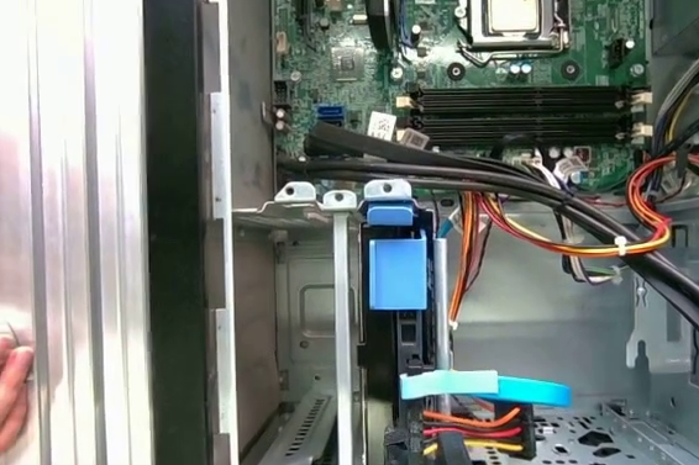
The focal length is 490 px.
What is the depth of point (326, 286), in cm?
33.5
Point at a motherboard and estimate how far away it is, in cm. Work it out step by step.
Position in the image: (461, 52)
Edges: (276, 74), (647, 74)
Size in pixels = 647 − 276 = 371 px
Physical size ≈ 24.4 cm
Distance from the camera = focal length × physical size / size in pixels = 490 × 24.4 / 371 = 32.2 cm
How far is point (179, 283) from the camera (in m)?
0.165
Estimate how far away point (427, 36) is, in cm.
31.9
